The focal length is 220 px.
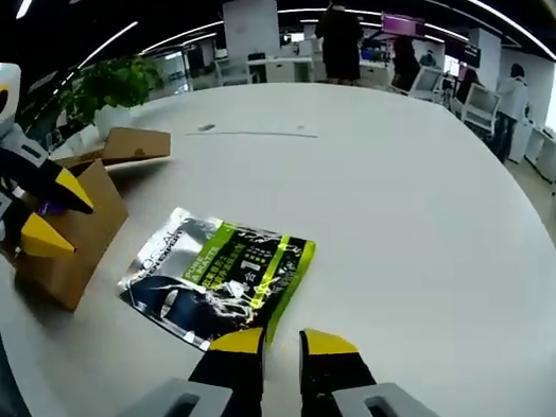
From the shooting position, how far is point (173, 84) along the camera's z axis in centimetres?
434.3

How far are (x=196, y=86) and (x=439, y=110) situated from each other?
498.4cm

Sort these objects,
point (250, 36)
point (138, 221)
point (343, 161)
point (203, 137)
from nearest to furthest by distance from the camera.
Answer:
point (138, 221) → point (343, 161) → point (203, 137) → point (250, 36)

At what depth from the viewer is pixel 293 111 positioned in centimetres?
50.5

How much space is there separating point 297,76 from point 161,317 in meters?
3.215

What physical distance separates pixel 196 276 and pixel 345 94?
28.08 inches

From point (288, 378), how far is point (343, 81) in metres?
2.801

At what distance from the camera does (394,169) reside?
11.33 inches

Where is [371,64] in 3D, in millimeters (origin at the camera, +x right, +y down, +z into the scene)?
(1213, -1924, 2323)

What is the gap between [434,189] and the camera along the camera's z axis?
24.8 centimetres

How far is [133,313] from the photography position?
15.0cm

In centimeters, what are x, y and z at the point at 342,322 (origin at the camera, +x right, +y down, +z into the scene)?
(4.6, 8.0, 14.0)

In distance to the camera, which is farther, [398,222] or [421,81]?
[421,81]

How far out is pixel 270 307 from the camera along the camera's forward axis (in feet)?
0.501

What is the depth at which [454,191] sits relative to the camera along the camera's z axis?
24.3 cm

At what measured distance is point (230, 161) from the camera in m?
0.329

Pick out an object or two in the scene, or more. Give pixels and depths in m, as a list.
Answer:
- foil pouch [219, 281]: 0.172 m

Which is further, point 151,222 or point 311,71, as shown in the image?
point 311,71
